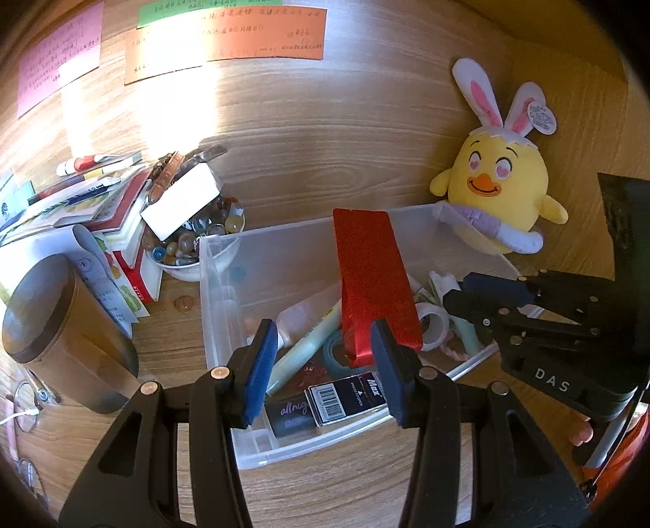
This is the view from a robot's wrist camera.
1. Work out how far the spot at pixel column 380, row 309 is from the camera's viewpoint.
approximately 17.2cm
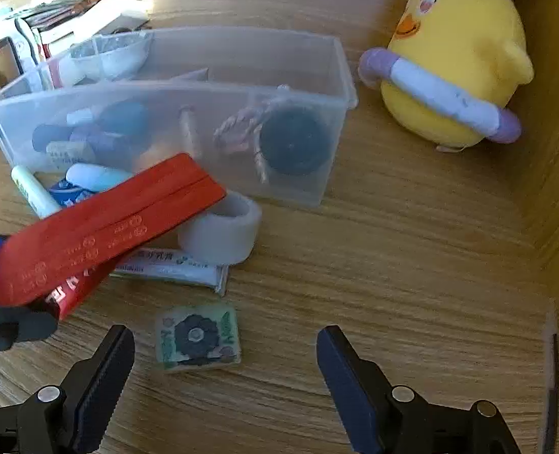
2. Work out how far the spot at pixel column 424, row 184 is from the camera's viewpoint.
approximately 22.7cm
